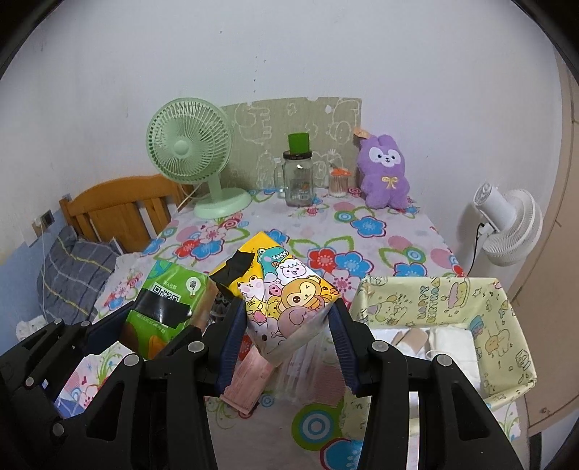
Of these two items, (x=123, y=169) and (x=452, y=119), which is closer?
(x=452, y=119)

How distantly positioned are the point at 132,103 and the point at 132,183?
30.9 centimetres

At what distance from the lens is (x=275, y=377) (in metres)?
0.230

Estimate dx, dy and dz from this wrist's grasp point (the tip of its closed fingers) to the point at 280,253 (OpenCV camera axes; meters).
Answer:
(-0.005, -0.033, 0.004)

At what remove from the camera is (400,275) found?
0.343 m

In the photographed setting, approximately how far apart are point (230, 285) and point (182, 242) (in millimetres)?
415

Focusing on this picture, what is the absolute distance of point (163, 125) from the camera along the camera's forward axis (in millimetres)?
376

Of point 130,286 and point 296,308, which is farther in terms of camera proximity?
point 130,286

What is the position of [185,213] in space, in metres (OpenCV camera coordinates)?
(-0.305, -0.101, 0.608)

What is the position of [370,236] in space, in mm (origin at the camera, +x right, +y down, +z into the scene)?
(170, -23, 441)

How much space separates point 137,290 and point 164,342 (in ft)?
1.098

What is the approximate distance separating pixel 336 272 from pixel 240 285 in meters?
0.267

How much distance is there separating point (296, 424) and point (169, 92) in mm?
842

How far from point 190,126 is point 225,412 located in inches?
19.49

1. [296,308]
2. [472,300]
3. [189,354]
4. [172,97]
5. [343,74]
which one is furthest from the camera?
[172,97]

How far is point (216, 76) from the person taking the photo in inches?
18.95

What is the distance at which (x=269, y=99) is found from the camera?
526mm

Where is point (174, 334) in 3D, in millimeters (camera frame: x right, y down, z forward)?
(-67, 52, 112)

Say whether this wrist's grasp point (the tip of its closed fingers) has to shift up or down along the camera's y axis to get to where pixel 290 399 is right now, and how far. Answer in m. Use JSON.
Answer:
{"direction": "down", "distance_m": 0.133}

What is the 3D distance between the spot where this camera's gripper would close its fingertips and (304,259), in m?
0.270

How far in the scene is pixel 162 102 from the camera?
0.521 m

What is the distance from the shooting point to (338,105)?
20.40 inches

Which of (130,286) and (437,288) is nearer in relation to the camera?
(437,288)

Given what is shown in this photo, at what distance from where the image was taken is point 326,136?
1.894 ft

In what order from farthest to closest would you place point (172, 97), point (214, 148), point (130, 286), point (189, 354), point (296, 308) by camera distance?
point (172, 97), point (214, 148), point (130, 286), point (296, 308), point (189, 354)

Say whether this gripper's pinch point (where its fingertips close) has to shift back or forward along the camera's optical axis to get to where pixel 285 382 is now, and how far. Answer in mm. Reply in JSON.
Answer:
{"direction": "forward", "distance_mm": 95}

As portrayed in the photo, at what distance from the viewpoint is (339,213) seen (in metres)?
0.524
